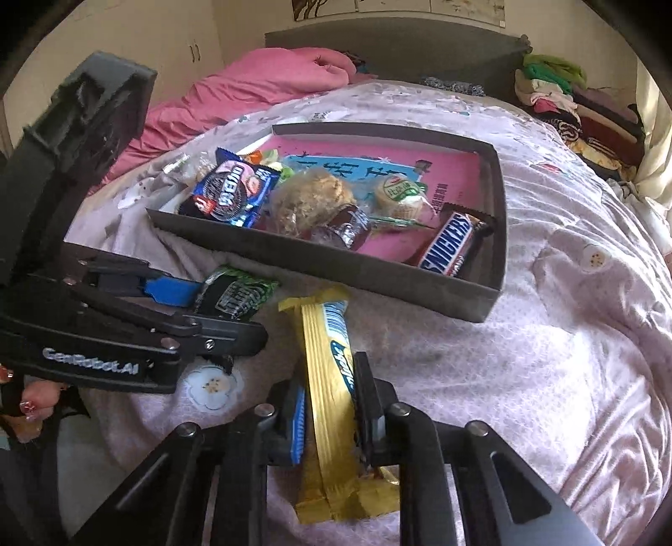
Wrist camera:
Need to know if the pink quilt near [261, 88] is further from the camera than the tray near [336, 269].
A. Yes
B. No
A
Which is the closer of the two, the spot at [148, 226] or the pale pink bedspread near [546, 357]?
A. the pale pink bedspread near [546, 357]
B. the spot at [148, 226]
A
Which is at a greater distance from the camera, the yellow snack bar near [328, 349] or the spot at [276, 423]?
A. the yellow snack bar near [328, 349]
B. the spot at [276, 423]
A
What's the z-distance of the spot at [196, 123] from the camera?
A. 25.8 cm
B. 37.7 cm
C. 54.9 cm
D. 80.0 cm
C
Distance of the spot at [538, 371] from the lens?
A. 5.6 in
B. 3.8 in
B
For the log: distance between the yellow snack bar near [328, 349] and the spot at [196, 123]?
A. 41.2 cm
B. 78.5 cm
B
